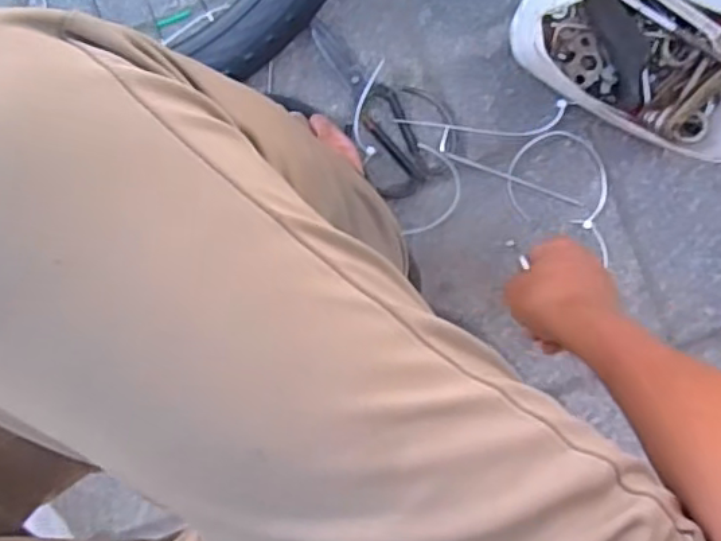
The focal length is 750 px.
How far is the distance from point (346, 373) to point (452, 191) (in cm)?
48.9

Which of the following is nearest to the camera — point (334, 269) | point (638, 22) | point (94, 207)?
point (94, 207)

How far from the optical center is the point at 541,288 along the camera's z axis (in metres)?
0.572

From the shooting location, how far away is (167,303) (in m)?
0.272

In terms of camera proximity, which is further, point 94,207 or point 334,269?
point 334,269

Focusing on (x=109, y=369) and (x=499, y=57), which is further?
(x=499, y=57)

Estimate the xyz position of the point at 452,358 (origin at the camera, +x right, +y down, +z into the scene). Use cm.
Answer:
(3.9, 3.5, 33.4)

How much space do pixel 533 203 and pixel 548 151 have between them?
0.180 feet

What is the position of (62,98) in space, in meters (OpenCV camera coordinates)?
(-0.106, -0.061, 0.257)

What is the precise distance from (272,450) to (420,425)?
0.205 feet

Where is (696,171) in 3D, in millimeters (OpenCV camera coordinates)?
(337, -103, 757)

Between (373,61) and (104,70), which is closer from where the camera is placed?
(104,70)

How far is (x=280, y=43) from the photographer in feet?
2.358

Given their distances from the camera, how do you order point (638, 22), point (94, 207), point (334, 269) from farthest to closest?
point (638, 22) > point (334, 269) > point (94, 207)

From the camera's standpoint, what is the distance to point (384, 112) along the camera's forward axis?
2.437 feet

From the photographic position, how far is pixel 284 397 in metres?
0.283

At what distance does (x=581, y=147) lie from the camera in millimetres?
745

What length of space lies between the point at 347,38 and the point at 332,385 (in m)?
0.529

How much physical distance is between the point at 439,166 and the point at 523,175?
0.278 ft

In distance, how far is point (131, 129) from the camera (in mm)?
268

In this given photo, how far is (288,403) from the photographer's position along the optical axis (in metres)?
0.284

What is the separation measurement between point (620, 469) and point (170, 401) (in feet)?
0.687

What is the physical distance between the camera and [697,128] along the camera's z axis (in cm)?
71.9
